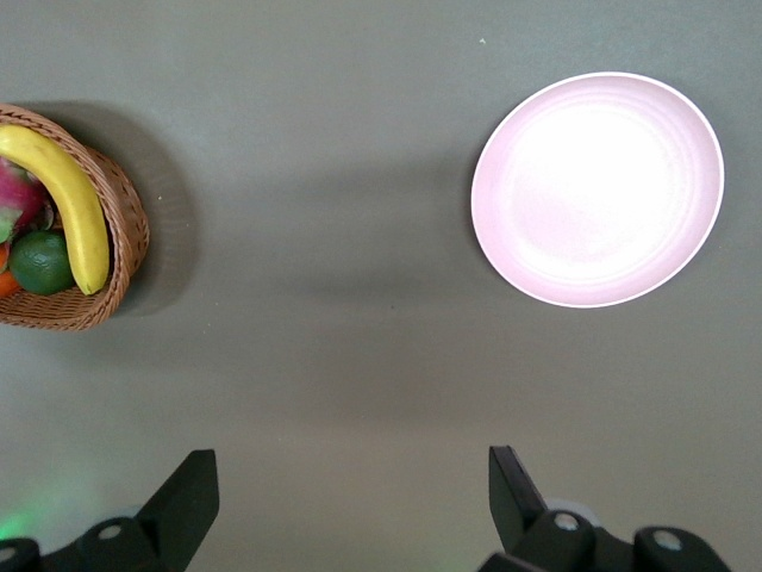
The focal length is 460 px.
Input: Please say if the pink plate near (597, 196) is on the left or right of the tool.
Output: Right
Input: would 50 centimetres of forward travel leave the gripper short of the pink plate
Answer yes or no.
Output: No
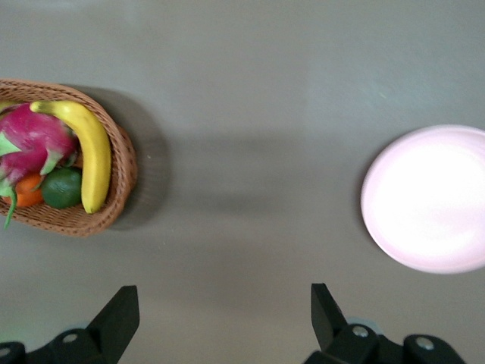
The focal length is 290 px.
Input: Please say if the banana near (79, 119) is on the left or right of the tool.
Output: Left
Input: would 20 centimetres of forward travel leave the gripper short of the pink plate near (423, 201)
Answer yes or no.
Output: Yes
